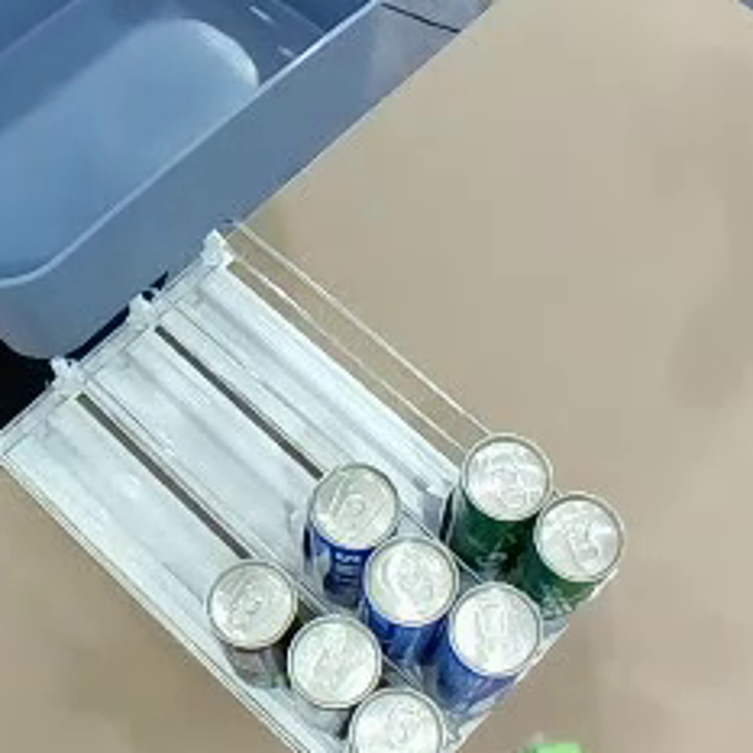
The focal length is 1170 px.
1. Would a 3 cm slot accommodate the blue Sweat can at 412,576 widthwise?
No
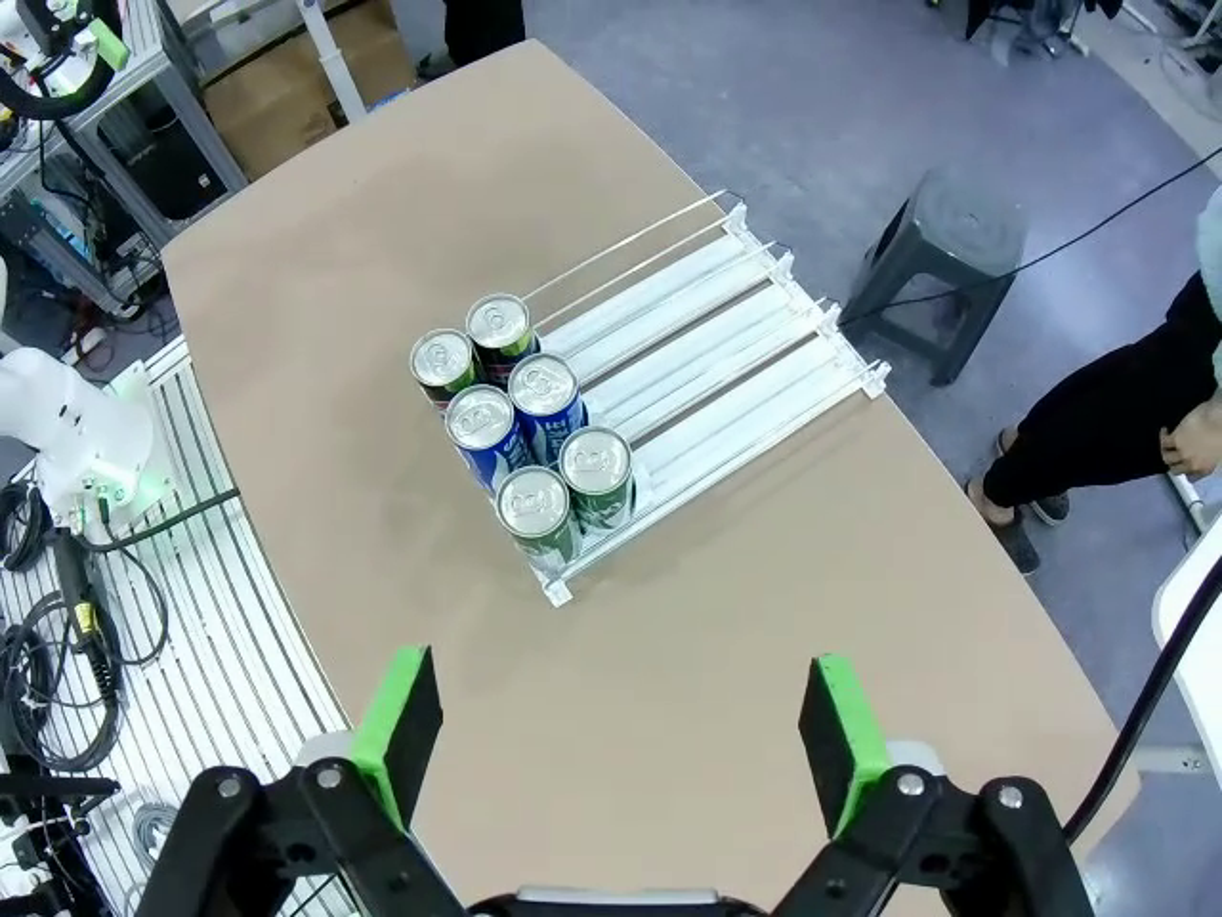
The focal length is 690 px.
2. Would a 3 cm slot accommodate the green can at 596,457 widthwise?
No
